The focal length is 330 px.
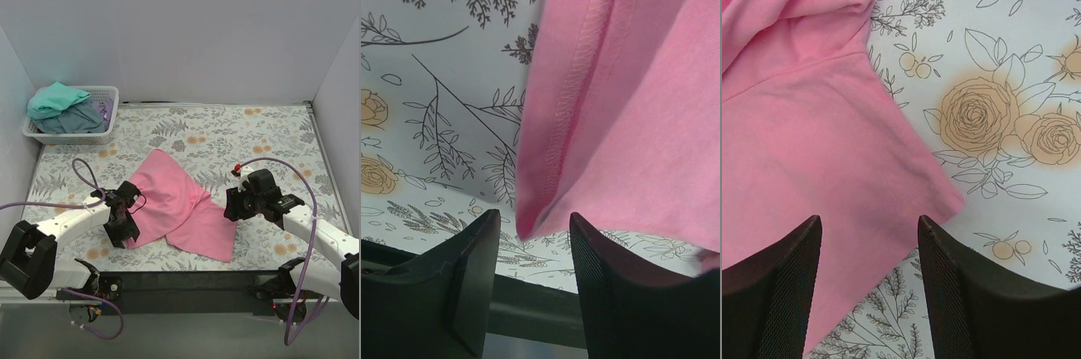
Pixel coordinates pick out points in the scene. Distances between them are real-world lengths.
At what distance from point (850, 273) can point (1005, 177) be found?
11.4 cm

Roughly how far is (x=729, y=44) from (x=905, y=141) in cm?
11.0

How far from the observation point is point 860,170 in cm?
19.8

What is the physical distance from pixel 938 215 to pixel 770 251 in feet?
0.377

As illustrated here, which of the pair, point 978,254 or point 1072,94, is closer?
point 978,254

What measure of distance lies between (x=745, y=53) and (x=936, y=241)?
16.1 cm

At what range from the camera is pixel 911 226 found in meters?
0.198

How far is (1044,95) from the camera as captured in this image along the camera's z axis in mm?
171

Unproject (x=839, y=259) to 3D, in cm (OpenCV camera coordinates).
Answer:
(-4.1, 5.3, 21.3)

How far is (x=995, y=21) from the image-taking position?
169 mm

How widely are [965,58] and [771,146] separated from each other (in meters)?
0.130

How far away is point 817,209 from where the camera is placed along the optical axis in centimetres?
20.9

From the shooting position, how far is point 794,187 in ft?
0.686

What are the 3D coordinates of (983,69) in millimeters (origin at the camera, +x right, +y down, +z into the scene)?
(43, -57, 174)

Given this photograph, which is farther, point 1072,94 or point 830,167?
point 830,167

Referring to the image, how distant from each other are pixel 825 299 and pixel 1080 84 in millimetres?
199

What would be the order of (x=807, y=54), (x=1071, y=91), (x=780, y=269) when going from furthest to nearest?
1. (x=807, y=54)
2. (x=1071, y=91)
3. (x=780, y=269)

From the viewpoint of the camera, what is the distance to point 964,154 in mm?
185

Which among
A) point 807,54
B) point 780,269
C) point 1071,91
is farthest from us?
point 807,54

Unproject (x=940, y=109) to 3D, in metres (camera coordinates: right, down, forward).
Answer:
(0.021, -0.039, 0.182)

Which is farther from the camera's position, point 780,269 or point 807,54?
point 807,54

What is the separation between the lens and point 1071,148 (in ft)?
0.569

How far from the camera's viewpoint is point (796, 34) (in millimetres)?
188
